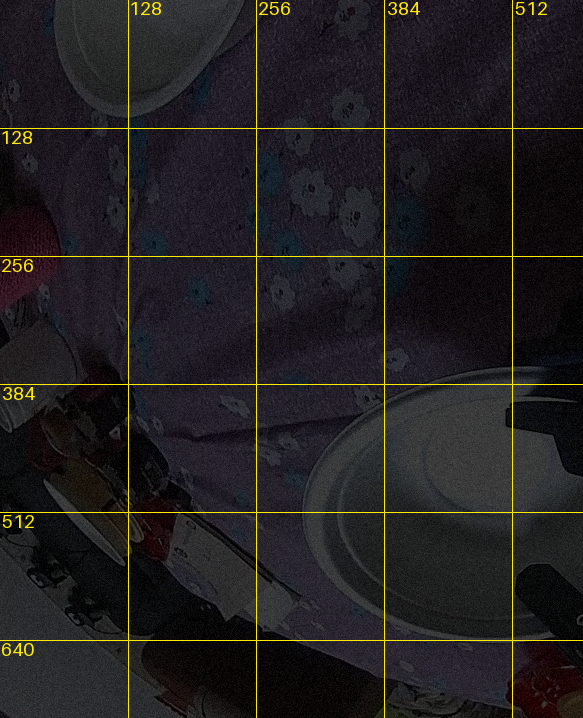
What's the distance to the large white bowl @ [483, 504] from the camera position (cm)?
17.6 cm
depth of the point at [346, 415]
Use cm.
29.1 cm
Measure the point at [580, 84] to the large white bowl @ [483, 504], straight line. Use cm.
16.9 cm
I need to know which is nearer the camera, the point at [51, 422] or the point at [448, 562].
The point at [448, 562]
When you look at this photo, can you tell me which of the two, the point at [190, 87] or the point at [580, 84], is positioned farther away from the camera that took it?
The point at [190, 87]
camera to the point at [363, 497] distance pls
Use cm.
17.3 cm
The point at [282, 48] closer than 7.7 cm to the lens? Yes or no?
No
